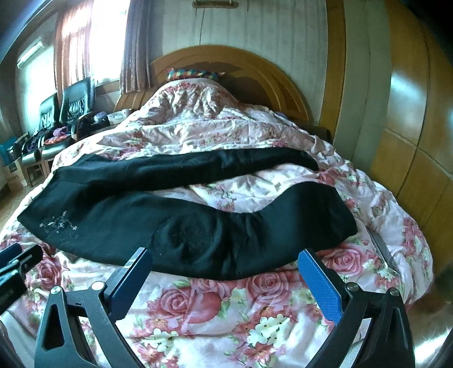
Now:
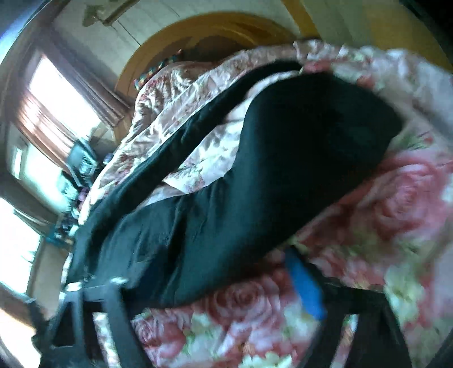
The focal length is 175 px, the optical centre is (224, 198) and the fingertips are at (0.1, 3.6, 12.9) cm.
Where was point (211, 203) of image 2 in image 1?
[247, 227]
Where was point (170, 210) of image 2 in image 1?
[211, 217]
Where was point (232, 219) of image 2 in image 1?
[272, 246]
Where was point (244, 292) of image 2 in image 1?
[270, 279]
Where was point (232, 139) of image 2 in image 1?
[261, 192]
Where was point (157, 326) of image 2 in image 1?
[195, 295]
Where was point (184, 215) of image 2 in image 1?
[227, 227]
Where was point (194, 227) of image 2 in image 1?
[239, 238]
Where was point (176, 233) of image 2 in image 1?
[223, 235]
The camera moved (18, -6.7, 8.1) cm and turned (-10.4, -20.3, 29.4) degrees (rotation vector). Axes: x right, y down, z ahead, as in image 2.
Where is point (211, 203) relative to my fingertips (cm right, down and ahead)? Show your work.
In image 1: (247, 227)
Lens distortion: small
Without the rotation = (247, 227) rotated by (10.4, 20.3, -29.4) degrees = (318, 164)
Disparity in x = 318 − 211 = 107 px
Pixels from centre = 318 − 224 = 94 px
Depth = (focal length × move right − pixels from centre × move ahead) ÷ disparity = (175 × 18 − 94 × 8.1) ÷ 107 = (3150 − 761.4) ÷ 107 = 2388.6 ÷ 107 = 22.3 cm
Right of the camera = (x − centre x) × depth ÷ focal length = (211 − 224) × 22.3 ÷ 175 = -1.7 cm
Down from the camera = (y − centre y) × depth ÷ focal length = (203 − 198) × 22.3 ÷ 175 = 0.6 cm
Offset = (right, down, depth) − fingertips = (-1.7, 0.6, 22.3) − (0.1, 3.6, 12.9) = (-1.8, -3.0, 9.4) cm
Between the fingers? no
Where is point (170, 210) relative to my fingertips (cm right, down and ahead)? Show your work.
In image 1: (211, 217)
Lens distortion: small
Without the rotation = (211, 217) rotated by (10.4, 20.3, -29.4) degrees = (275, 174)
Disparity in x = 275 − 170 = 105 px
Pixels from centre = 275 − 224 = 51 px
Depth = (focal length × move right − pixels from centre × move ahead) ÷ disparity = (175 × 18 − 51 × 8.1) ÷ 105 = (3150 − 413.1) ÷ 105 = 2736.9 ÷ 105 = 26.1 cm
Right of the camera ≈ -8.4 cm
Down from the camera ≈ 2.0 cm
Offset = (right, down, depth) − fingertips = (-8.4, 2.0, 26.1) − (0.1, 3.6, 12.9) = (-8.5, -1.6, 13.2) cm
Between the fingers? no
